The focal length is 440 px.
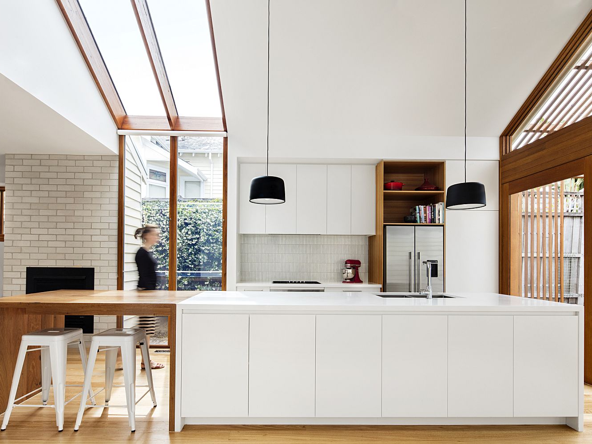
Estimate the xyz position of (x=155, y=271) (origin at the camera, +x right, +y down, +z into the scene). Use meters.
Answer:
(-1.44, 0.51, 4.44)

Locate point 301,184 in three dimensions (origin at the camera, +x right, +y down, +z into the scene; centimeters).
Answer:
(7, -48, 552)

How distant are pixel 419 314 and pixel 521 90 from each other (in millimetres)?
3070

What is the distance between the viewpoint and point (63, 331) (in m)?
3.04

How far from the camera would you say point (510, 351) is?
9.80ft

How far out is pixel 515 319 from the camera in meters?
3.00

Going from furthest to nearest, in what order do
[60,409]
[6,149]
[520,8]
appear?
[6,149] → [520,8] → [60,409]

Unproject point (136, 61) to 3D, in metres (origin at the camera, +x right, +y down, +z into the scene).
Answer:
(-1.67, -1.68, 4.52)

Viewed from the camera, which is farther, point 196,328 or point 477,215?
point 477,215

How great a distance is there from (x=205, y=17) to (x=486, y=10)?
2513 millimetres

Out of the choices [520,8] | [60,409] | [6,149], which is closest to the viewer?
[60,409]

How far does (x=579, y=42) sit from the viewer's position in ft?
13.5

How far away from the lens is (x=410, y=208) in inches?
227

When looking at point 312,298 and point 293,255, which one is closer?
point 312,298

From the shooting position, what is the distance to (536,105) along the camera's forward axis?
187 inches

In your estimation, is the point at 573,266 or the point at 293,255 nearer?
the point at 573,266

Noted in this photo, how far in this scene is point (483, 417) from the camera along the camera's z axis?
117 inches

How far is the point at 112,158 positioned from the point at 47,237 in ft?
3.97

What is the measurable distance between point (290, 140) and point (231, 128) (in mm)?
712

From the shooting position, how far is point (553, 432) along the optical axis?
294 centimetres

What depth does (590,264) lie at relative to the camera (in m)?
3.88

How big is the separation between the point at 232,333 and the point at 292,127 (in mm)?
2969

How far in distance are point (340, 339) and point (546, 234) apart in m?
2.86
